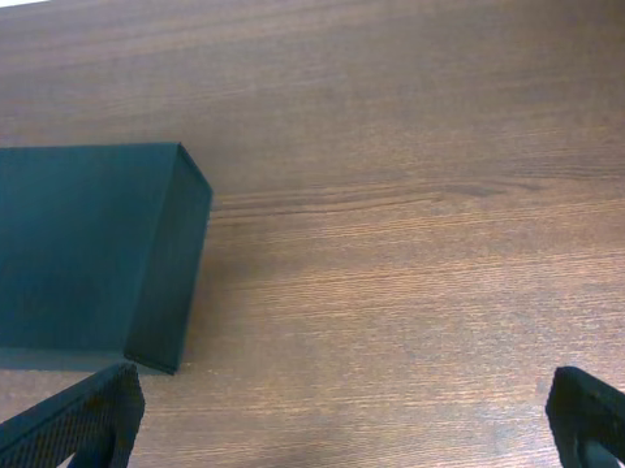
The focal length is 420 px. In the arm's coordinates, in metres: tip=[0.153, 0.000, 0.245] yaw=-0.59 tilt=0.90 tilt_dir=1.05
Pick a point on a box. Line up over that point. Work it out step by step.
Box: pixel (68, 225)
Where the gripper would land: (374, 430)
Gap right in the picture ≈ -0.237 m
Gap up in the picture ≈ 0.144 m
Picture right, in the arm's axes = (cos(yaw), sin(yaw)) = (cos(-0.59), sin(-0.59)) = (0.831, -0.556)
Picture up, in the arm's axes = (-sin(yaw), cos(yaw)) = (0.556, 0.831)
Move = gap right * picture right + gap up * picture up = -0.237 * (0.831, -0.556) + 0.144 * (0.556, 0.831) = (-0.117, 0.251) m
New position = tip + move = (0.153, 0.000) + (-0.117, 0.251) = (0.036, 0.251) m
Length of the move = sqrt((-0.117)^2 + 0.251^2) = 0.277 m
Already lined up (within 0.02 m)? 0.277 >= 0.02, so no
